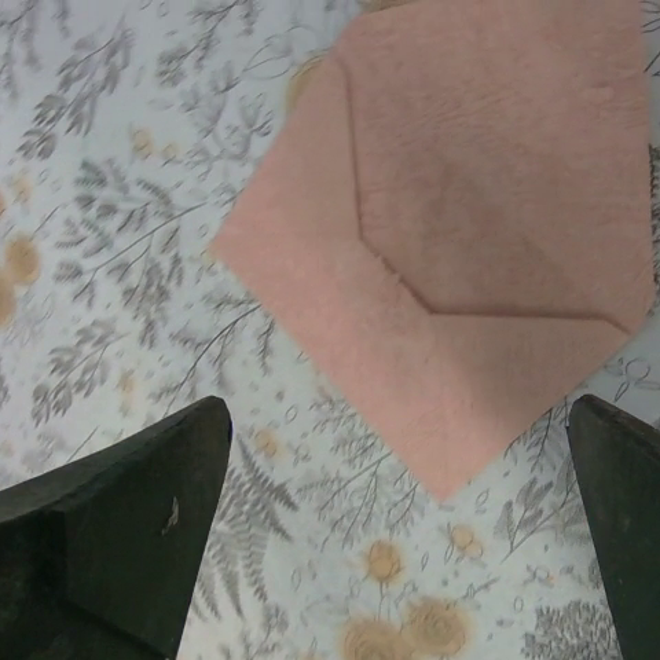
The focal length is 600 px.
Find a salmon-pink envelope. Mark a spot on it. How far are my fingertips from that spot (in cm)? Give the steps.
Where the fingertips would meet: pixel (398, 410), depth ≈ 14.9 cm
Salmon-pink envelope: pixel (433, 239), depth ≈ 24.2 cm
Ahead = object depth - fingertip depth = 24.2 - 14.9 = 9.3 cm
Right of the fingertips ≈ 1.4 cm
Down from the fingertips ≈ -5.8 cm
Total distance = sqrt(ahead^2 + right^2 + down^2) = sqrt(9.3^2 + 1.4^2 + (-5.8)^2) = 11.0 cm
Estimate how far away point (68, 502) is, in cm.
8.2
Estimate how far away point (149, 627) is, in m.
0.102
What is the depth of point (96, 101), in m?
0.301
